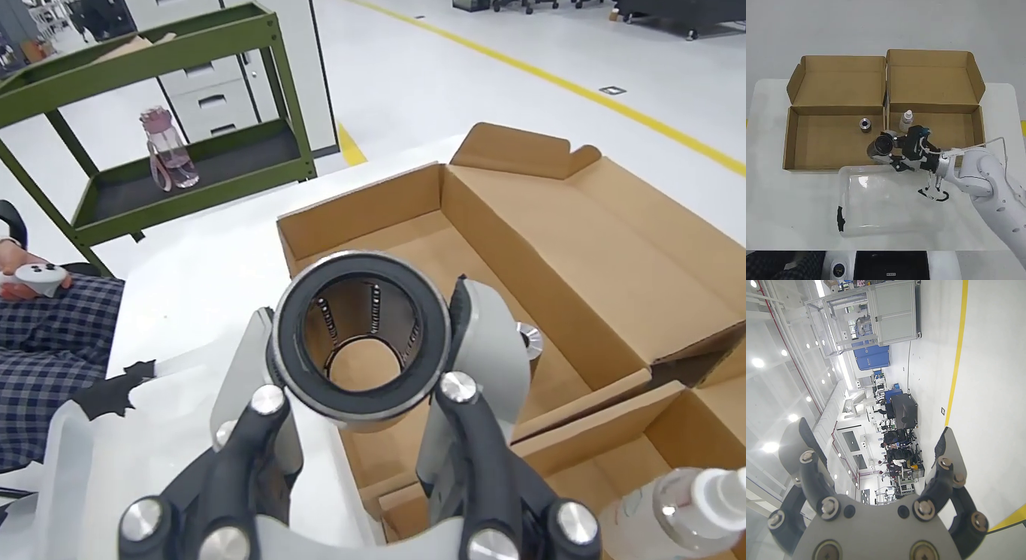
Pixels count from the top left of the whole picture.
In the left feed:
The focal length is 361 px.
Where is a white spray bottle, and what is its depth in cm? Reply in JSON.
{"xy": [666, 519], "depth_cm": 15.8}
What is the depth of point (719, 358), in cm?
21.0
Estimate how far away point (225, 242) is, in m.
0.52
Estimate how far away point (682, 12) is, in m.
2.38
